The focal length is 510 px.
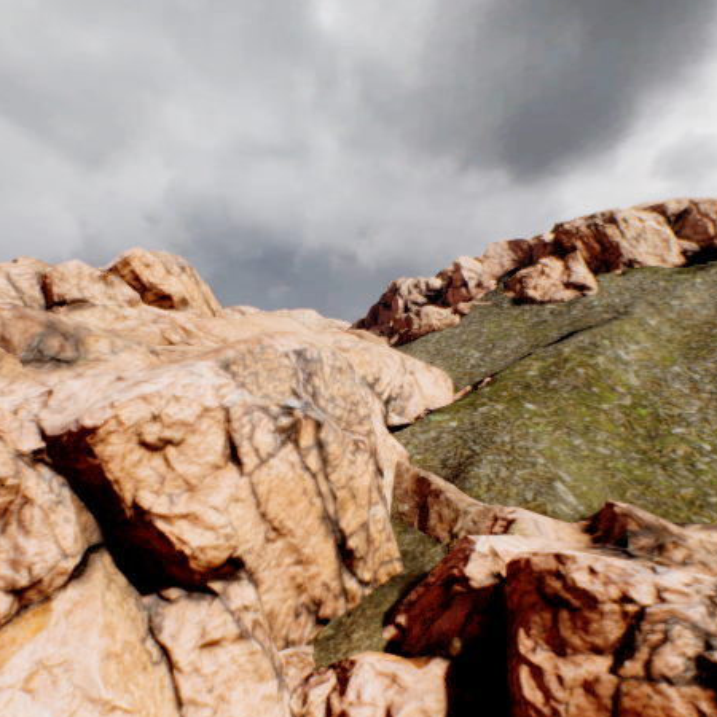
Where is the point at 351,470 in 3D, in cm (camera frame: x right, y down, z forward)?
(-48, 634, 2792)

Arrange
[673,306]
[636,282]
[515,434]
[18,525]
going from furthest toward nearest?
[636,282] → [673,306] → [515,434] → [18,525]

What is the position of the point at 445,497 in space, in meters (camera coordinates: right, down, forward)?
(5.73, 9.56, 34.48)

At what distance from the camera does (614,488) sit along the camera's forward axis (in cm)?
3742

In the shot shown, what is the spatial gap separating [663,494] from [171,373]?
1346 inches

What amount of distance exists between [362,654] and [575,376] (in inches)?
1540

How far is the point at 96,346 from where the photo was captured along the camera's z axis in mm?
29773

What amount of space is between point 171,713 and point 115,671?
2882mm

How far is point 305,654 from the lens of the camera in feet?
77.9

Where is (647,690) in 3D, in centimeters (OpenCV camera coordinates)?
(909, 1060, 1630)

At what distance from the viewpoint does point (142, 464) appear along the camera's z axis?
67.6 feet

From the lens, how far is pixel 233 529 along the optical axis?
2142cm

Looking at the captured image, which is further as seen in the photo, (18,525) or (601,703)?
(18,525)

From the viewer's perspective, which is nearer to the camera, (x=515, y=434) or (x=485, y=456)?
(x=485, y=456)

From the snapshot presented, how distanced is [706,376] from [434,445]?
1165 inches

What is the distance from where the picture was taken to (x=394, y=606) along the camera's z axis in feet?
88.3

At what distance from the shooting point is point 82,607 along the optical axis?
714 inches

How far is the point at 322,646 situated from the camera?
961 inches

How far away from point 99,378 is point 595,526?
1188 inches

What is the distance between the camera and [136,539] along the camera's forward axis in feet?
68.0

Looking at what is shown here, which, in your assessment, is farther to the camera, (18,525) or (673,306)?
(673,306)

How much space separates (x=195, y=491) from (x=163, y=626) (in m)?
5.82

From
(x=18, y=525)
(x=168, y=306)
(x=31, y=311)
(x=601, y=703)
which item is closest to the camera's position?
(x=601, y=703)
